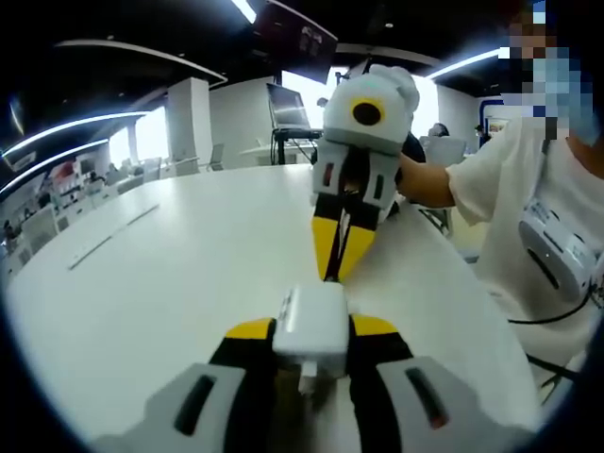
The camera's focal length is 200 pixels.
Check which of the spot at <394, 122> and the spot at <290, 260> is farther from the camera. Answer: the spot at <290, 260>
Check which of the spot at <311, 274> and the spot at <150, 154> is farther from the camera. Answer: the spot at <150, 154>
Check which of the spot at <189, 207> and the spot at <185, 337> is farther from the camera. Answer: the spot at <189, 207>
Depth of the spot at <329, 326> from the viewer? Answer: roughly 8 cm
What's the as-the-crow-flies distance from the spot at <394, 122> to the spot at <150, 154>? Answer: roughly 611 cm
